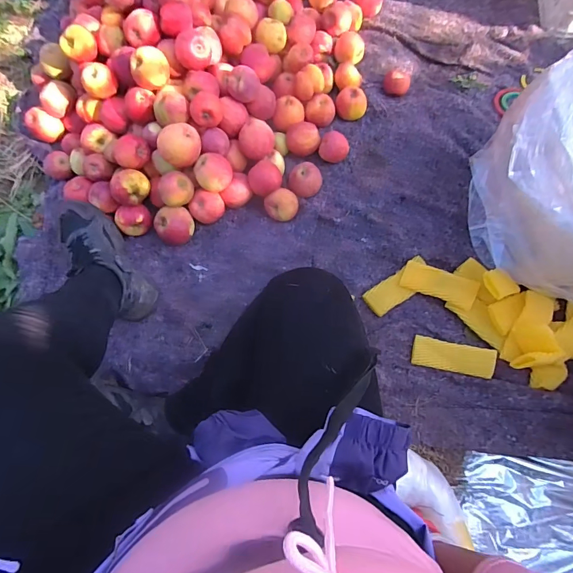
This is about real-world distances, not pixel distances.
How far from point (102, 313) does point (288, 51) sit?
0.813 m

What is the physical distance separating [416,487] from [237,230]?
64.0 centimetres

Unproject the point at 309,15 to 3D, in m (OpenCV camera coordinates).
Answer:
(0.059, -0.704, 1.047)

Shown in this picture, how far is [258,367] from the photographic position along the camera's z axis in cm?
69.8

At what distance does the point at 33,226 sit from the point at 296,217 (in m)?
0.640

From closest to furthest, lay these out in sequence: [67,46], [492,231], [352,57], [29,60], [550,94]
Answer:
1. [550,94]
2. [492,231]
3. [67,46]
4. [352,57]
5. [29,60]

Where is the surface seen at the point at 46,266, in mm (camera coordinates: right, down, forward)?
(-556, -47, 934)

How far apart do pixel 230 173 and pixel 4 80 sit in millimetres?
824

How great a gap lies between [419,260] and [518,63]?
2.132ft

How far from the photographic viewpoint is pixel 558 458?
80.3 centimetres

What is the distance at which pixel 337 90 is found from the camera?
1.035 m

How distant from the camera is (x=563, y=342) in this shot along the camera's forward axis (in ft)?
2.659

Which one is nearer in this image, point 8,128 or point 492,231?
point 492,231

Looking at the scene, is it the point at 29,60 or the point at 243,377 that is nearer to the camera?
the point at 243,377

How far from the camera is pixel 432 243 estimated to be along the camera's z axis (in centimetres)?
90.5

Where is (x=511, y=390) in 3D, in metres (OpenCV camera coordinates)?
(0.450, 0.209, 0.804)

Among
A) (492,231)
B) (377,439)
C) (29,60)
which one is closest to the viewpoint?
(377,439)

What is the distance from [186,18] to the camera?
86.2 centimetres

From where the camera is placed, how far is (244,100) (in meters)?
0.920

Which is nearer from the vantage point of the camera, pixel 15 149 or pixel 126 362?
pixel 126 362

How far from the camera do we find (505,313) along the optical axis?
0.808 meters

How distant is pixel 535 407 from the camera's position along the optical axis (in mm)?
803

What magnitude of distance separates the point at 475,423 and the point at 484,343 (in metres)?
0.162
